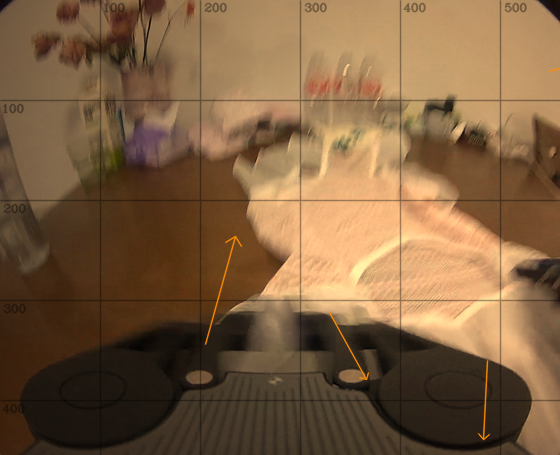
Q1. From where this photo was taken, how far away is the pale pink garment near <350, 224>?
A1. 28.5 centimetres from the camera.

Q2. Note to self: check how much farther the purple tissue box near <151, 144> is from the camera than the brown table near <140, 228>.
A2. The purple tissue box near <151, 144> is farther by 17.0 centimetres.

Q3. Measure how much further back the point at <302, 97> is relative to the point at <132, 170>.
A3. by 15.4 centimetres

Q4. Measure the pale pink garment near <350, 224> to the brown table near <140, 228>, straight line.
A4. I get 26.5 centimetres.

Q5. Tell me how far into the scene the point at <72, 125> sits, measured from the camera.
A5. Roughly 62.0 centimetres from the viewpoint.

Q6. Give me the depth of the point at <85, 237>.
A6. I'd say 30.3 centimetres.

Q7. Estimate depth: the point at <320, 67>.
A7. 58.0 centimetres.

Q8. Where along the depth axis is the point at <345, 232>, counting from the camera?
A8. It's about 27.4 centimetres away.

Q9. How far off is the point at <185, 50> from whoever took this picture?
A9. Its depth is about 56.2 centimetres.

